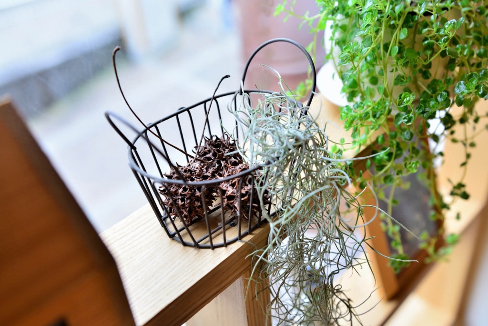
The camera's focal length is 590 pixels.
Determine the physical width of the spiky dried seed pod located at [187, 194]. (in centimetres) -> 3.2 centimetres
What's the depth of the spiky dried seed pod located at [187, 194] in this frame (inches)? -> 13.1 inches
